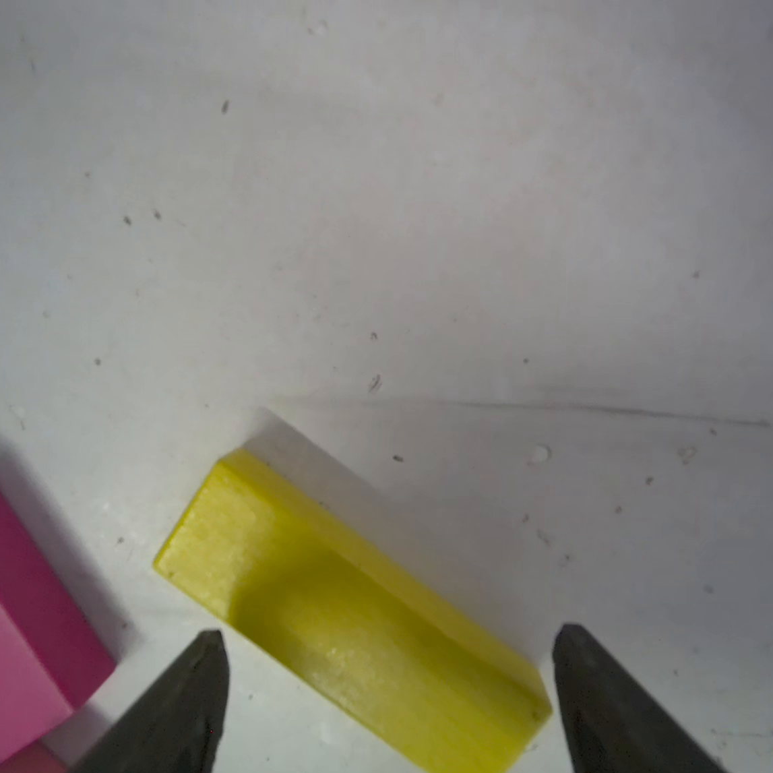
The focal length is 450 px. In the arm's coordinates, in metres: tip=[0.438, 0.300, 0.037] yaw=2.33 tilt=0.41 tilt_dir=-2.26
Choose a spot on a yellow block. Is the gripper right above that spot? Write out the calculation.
Yellow block: pixel (348, 616)
Where the gripper would land: (389, 644)
Gap right in the picture ≈ -0.009 m
Gap up in the picture ≈ 0.005 m
Picture right, in the arm's axes = (cos(yaw), sin(yaw)) = (cos(2.33), sin(2.33)) = (-0.688, 0.725)
Picture up, in the arm's axes = (-sin(yaw), cos(yaw)) = (-0.725, -0.688)
Move = gap right × picture right + gap up × picture up = -0.009 × (-0.688, 0.725) + 0.005 × (-0.725, -0.688) = (0.003, -0.010) m
Target = tip + move = (0.438, 0.300) + (0.003, -0.010) = (0.441, 0.290) m
Distance to move = √(0.003² + (-0.010)²) = 0.010 m
Lined up (within 0.02 m)? 0.010 < 0.02, so yes
